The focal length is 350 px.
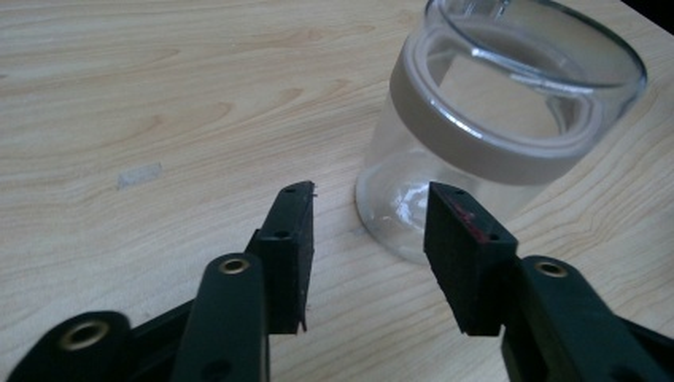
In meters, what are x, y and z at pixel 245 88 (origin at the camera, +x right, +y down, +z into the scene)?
(-0.062, -0.070, 0.233)

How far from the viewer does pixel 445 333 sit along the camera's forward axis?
165 millimetres

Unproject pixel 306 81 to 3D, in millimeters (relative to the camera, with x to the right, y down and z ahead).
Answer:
(-22, -78, 247)

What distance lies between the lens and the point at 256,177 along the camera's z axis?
19.6cm

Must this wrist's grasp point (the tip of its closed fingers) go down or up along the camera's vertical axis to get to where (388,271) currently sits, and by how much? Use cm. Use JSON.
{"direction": "down", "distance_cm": 3.4}

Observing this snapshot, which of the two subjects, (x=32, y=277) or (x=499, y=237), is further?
(x=32, y=277)

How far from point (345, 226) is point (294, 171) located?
4.5cm

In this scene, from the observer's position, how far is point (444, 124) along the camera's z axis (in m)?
0.124

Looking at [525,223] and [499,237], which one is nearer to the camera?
[499,237]

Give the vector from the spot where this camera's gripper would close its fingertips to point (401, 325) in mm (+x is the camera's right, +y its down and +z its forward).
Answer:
(21, 56, 50)

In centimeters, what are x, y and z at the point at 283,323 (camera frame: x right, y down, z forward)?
(-1.2, 3.1, 8.0)

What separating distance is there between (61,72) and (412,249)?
0.784 ft

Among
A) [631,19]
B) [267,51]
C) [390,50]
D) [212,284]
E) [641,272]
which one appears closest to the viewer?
[212,284]

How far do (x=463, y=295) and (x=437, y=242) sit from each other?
18 millimetres

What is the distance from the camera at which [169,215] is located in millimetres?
174

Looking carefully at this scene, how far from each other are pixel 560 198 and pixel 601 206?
3.0cm

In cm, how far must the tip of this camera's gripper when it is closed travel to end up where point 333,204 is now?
8.2

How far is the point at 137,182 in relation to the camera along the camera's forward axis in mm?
181

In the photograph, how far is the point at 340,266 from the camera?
0.175 m

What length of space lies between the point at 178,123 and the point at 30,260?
9.9 centimetres

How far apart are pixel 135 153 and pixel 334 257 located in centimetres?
12.4

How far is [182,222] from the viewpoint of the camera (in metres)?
0.174

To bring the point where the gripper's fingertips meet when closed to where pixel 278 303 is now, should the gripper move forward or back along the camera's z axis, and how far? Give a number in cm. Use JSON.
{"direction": "back", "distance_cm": 3.5}

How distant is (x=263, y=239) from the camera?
75mm

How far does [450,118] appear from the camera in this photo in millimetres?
117

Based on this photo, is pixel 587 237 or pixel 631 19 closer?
pixel 587 237

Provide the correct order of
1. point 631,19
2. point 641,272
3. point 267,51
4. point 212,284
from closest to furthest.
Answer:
point 212,284, point 641,272, point 267,51, point 631,19
